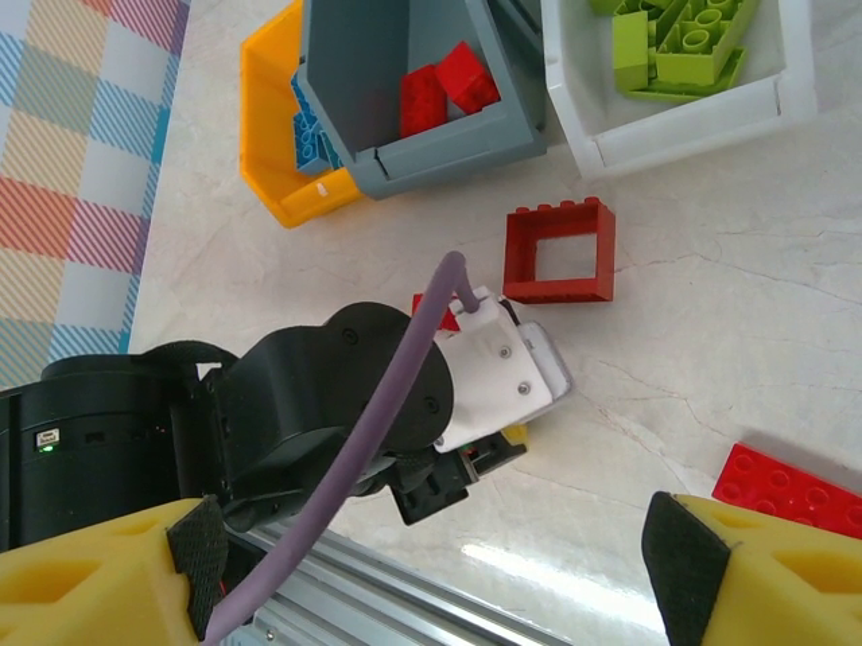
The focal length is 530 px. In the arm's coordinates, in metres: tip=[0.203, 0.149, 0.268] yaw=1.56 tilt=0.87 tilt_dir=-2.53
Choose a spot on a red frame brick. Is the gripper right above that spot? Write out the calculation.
Red frame brick: pixel (559, 252)
Where the gripper would land: (691, 461)
Error right in the image ≈ -0.069 m
Error up in the image ≈ 0.139 m
Image right, in the arm's axes = (cos(yaw), sin(yaw)) = (cos(1.56), sin(1.56)) = (0.011, 1.000)
Image up, in the arm's axes = (-sin(yaw), cos(yaw)) = (-1.000, 0.011)
Move = error right · image right + error up · image up = -0.069 · (0.011, 1.000) + 0.139 · (-1.000, 0.011) = (-0.140, -0.067) m
Goal = tip + move = (0.203, 0.149) + (-0.140, -0.067) = (0.063, 0.082) m
Length of the move = √((-0.140)² + (-0.067)²) = 0.155 m
Lined up (within 0.02 m)? 0.155 ≥ 0.02, so no
